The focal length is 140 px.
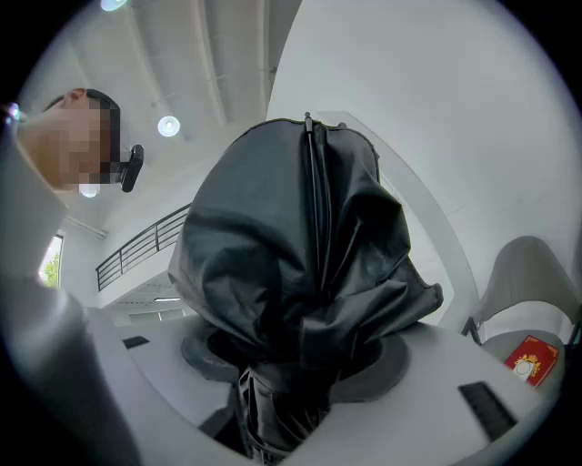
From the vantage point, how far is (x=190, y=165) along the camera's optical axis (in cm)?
327.1

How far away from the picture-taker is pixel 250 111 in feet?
12.686

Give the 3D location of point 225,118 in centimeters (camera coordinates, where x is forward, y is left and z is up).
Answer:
(358.7, 227.4, 390.1)

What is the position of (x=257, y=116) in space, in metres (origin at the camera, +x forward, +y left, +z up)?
(3.949, 1.222, 4.196)

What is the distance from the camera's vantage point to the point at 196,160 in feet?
10.920

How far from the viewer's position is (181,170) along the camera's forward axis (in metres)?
3.187

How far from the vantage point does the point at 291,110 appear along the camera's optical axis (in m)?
1.230

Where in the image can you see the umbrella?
(299, 255)

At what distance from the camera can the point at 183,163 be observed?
10.470 feet

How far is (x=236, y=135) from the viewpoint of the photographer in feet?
12.140

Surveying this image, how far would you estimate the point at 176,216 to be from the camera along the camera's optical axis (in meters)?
2.730

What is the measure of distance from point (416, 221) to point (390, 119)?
595mm
